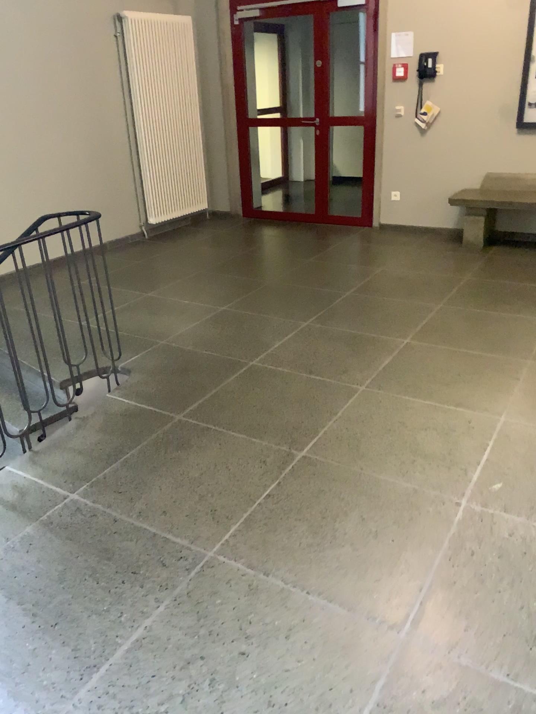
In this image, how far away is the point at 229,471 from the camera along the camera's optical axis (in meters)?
2.49

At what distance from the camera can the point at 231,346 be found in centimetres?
365

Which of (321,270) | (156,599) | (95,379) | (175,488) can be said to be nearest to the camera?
(156,599)

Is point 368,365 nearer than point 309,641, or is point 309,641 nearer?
point 309,641

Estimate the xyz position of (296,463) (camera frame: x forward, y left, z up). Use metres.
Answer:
(2.52, -0.12, -0.48)

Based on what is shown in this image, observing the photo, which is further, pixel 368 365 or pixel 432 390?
pixel 368 365

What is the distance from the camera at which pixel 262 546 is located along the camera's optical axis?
2.07 metres

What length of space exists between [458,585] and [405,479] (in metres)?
0.56

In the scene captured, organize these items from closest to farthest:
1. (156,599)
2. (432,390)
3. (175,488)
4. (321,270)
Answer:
1. (156,599)
2. (175,488)
3. (432,390)
4. (321,270)

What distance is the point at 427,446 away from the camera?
2.57 metres

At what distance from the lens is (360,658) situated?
165 centimetres

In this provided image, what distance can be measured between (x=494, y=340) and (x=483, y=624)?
2.13 m

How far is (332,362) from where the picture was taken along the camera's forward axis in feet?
11.1

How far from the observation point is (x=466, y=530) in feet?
6.85

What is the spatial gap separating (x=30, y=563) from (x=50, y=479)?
19.1 inches

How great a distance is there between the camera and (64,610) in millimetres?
1851

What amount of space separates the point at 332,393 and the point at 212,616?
57.7 inches

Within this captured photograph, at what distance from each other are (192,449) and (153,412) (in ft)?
1.31

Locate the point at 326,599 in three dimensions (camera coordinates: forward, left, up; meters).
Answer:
(1.84, -0.19, -0.78)

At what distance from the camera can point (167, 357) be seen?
3.53 metres

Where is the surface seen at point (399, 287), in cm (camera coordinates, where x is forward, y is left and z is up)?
(451, -101, 47)

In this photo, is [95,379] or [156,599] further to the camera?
[95,379]

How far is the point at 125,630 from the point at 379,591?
0.79 metres
